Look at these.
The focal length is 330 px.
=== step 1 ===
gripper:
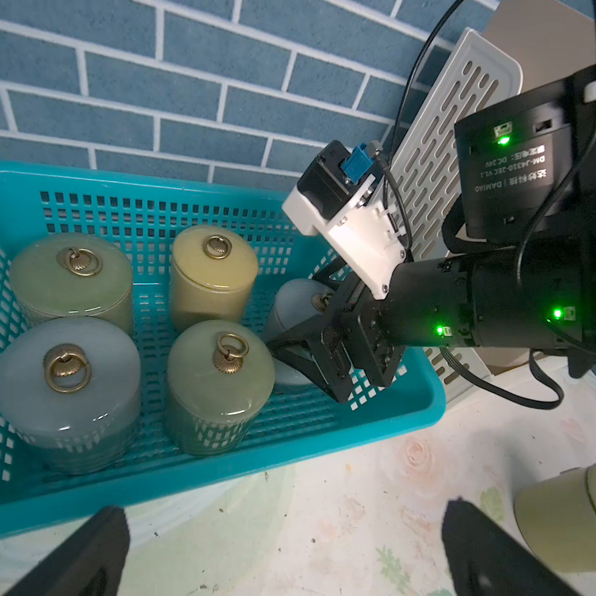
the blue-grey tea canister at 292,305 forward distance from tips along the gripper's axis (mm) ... 201
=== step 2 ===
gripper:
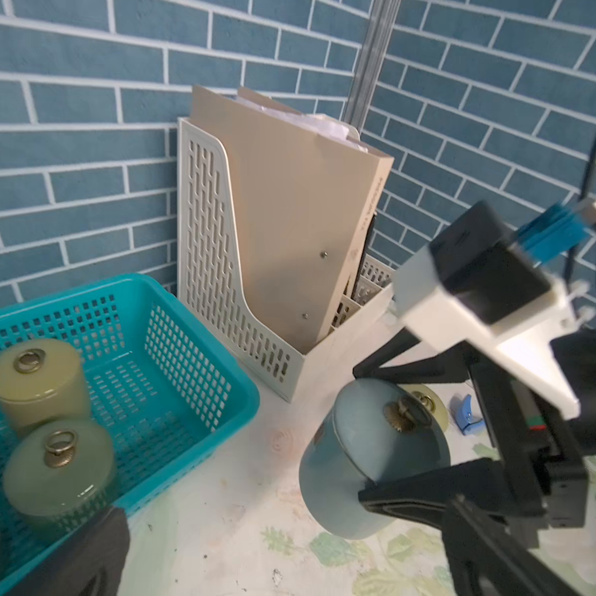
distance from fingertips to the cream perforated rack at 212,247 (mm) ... 410
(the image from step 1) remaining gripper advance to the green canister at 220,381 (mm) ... 127
